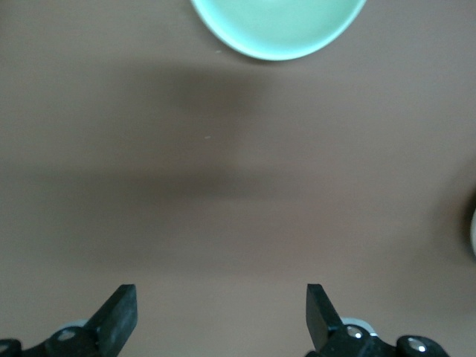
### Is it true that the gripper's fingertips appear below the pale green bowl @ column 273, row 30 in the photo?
Yes

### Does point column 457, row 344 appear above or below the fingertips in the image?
Below

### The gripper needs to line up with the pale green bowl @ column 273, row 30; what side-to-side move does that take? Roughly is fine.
4 centimeters to the right

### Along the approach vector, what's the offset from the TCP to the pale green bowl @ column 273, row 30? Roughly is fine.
About 10 centimeters

